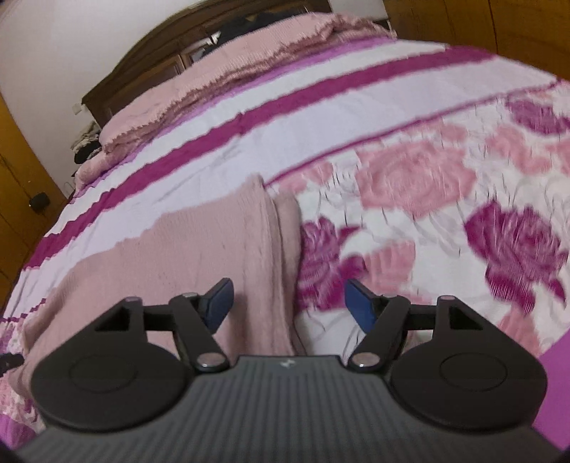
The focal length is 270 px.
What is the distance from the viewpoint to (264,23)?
3.965ft

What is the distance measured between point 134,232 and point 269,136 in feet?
0.834

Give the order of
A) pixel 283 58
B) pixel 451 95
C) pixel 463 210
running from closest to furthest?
1. pixel 463 210
2. pixel 451 95
3. pixel 283 58

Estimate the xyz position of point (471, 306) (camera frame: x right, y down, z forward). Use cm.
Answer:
(10.6, 5.1, 12.1)

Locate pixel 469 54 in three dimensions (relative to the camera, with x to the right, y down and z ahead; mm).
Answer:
(452, -414, 451)

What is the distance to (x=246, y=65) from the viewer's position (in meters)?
0.922

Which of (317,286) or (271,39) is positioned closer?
(317,286)

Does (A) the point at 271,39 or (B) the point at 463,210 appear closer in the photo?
(B) the point at 463,210

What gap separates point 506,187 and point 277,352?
0.216 metres

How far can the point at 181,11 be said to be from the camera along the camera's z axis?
53.40 inches

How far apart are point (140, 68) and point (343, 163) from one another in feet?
6.765

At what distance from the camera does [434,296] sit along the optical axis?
13.7 cm

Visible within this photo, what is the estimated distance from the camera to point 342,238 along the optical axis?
198mm

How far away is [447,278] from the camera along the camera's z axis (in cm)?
14.1

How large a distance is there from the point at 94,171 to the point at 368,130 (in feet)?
3.922

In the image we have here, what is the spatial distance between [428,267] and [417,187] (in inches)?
3.22

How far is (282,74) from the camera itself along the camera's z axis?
0.812 metres

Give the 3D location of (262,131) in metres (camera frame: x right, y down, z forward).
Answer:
(-0.046, -0.146, 0.425)

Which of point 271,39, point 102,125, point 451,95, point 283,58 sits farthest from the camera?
point 102,125

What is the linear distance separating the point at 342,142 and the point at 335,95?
0.667 feet

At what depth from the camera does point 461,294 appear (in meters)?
0.129

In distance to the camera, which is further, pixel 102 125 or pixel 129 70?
pixel 102 125

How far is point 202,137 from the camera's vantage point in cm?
58.0
